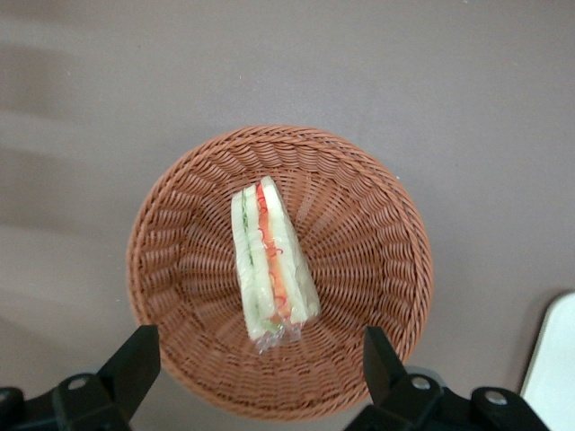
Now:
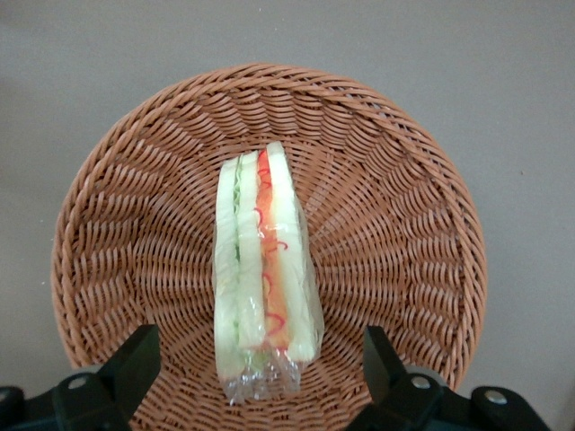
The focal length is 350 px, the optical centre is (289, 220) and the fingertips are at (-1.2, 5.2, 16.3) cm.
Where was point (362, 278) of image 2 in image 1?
[346, 263]
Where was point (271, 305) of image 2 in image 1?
[276, 291]
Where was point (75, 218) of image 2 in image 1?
[138, 252]
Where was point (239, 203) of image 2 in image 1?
[247, 225]
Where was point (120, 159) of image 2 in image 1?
[162, 206]
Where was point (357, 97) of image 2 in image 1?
[317, 139]
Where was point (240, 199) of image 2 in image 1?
[248, 222]
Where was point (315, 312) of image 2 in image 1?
[307, 291]
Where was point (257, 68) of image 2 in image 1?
[245, 130]
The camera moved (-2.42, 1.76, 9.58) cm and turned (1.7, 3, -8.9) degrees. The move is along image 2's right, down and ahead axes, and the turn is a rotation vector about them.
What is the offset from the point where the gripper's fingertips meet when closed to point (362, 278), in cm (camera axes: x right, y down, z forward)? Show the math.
Same point in image 1: (346, 263)
Lens distortion: small
Without the rotation = (346, 263) rotated by (-1.7, -3, 8.9) degrees = (320, 280)
Shift in x = 320 − 362 = -42 px
Pixels from centre = 320 − 289 = 31 px
Depth = (focal length × move right − pixels from centre × move ahead) / shift = (350 × (-2.42) − 31 × 9.58) / (-42) = (-847 − 296.98) / (-42) = -1143.98 / (-42) = 27.2 cm
Right of the camera = (x − centre x) × depth / focal length = (362 − 289) × 27.2 / 350 = 5.7 cm
Down from the camera = (y − centre y) × depth / focal length = (278 − 220) × 27.2 / 350 = 4.5 cm
Offset = (right, down, depth) − fingertips = (5.7, 4.5, 27.2) − (-1.2, 5.2, 16.3) = (6.9, -0.7, 10.9) cm
Between the fingers? no
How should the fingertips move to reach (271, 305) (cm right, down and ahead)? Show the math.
Same point in image 1: (276, 291)
Lens distortion: small
Without the rotation = (276, 291) rotated by (-1.7, -3, 8.9) degrees = (246, 298)
Shift in x = 246 − 271 = -25 px
Pixels from centre = 246 − 289 = -43 px
Depth = (focal length × move right − pixels from centre × move ahead) / shift = (350 × (-2.42) − (-43) × 9.58) / (-25) = (-847 − (-411.94)) / (-25) = -435.06 / (-25) = 17.4 cm
Right of the camera = (x − centre x) × depth / focal length = (271 − 289) × 17.4 / 350 = -0.9 cm
Down from the camera = (y − centre y) × depth / focal length = (305 − 220) × 17.4 / 350 = 4.2 cm
Offset = (right, down, depth) − fingertips = (-0.9, 4.2, 17.4) − (-1.2, 5.2, 16.3) = (0.3, -1.0, 1.1) cm
Between the fingers? maybe
